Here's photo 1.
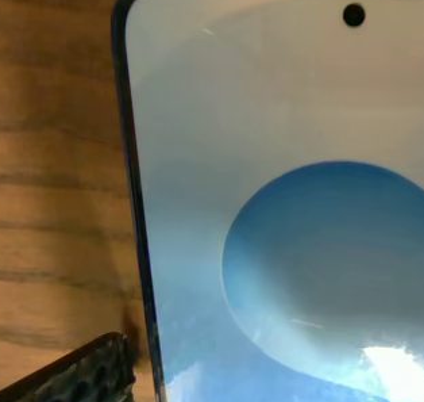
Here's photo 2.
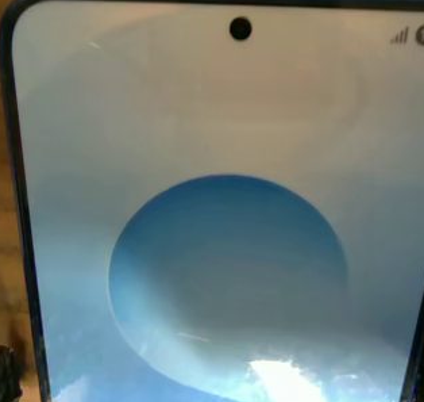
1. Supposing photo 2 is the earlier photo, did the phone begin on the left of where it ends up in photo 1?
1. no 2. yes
2
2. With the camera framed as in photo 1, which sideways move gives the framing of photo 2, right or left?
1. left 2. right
2
